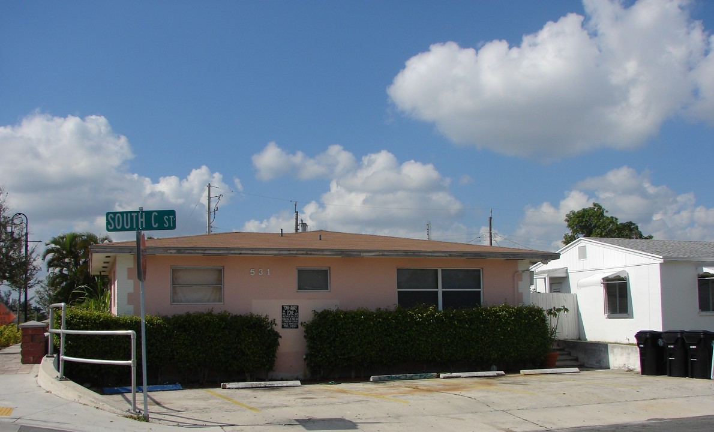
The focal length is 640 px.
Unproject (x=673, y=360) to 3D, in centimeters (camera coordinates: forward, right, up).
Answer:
(1517, 751, -344)

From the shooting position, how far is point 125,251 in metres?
13.6

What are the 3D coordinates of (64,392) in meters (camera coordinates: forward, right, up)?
(9.99, -4.57, -2.75)

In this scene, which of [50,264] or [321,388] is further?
[50,264]

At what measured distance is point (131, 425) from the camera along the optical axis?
8328mm

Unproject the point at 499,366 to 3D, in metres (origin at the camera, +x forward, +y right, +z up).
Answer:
(16.53, 3.69, -3.89)

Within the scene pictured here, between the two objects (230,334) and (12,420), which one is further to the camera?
(230,334)

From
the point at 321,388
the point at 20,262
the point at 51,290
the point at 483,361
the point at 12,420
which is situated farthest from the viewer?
the point at 51,290

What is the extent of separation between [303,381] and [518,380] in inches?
195

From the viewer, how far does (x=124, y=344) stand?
13211 millimetres

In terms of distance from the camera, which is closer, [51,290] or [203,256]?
[203,256]

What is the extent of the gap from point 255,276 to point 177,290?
1.80 m

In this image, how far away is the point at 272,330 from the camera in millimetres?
14734

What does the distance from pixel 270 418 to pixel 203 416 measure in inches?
40.4

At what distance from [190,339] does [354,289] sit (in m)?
4.20

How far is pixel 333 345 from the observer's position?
14.9 m

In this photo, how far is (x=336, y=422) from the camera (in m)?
9.41

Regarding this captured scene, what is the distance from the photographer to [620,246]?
19.9 meters

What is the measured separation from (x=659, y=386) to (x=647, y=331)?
2337 mm

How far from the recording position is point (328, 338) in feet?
49.0

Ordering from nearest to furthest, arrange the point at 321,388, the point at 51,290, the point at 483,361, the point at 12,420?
1. the point at 12,420
2. the point at 321,388
3. the point at 483,361
4. the point at 51,290

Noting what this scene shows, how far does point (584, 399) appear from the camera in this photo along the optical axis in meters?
11.7

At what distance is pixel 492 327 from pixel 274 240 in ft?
19.7
